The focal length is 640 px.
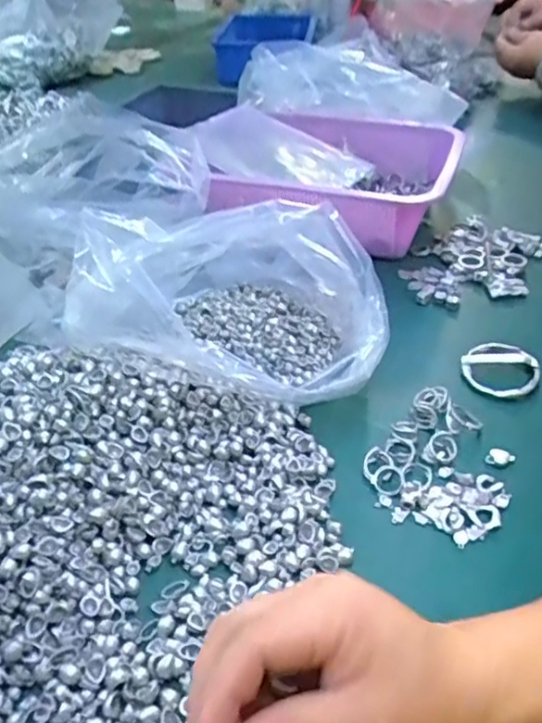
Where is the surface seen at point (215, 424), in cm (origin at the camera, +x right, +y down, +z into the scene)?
(-3.8, 4.5, 44.3)

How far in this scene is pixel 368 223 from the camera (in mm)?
606

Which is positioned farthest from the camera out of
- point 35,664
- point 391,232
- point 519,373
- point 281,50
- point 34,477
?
point 281,50

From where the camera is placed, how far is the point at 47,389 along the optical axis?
1.367 feet

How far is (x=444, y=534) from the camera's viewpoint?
387 mm

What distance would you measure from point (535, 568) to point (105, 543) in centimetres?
25.6

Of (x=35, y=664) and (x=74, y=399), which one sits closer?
(x=35, y=664)

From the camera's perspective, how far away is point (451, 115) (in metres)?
0.771

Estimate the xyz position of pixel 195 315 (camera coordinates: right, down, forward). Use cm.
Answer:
(-6.2, -3.7, 52.8)

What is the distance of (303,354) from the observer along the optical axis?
0.504m

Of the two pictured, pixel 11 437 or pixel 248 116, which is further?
pixel 248 116

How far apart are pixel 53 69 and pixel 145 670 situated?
113.5 cm

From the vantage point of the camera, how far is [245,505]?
15.79 inches

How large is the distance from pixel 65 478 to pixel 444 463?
0.804ft

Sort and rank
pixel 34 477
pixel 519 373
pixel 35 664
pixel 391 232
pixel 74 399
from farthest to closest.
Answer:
1. pixel 391 232
2. pixel 519 373
3. pixel 74 399
4. pixel 34 477
5. pixel 35 664

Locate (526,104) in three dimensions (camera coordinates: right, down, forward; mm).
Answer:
(342, -343, 856)

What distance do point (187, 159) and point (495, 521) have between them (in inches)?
17.21

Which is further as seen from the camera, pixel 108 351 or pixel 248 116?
pixel 248 116

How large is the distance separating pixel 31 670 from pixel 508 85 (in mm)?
914

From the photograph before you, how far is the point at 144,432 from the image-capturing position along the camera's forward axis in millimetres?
424

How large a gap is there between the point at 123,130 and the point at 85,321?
0.272m

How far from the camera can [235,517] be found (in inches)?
15.83

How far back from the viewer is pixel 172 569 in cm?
37.5
